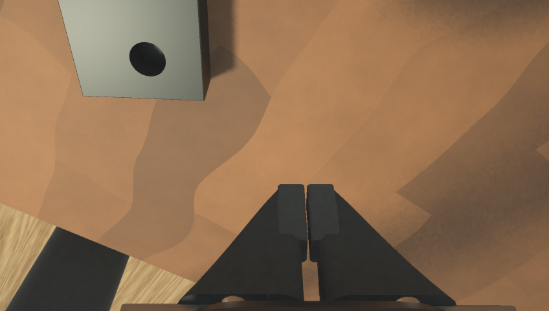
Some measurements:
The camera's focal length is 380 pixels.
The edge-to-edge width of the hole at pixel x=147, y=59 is 0.7 inches.
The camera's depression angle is 54 degrees.
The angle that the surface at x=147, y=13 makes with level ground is 0 degrees.
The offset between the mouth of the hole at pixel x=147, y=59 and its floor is 0.7 inches.
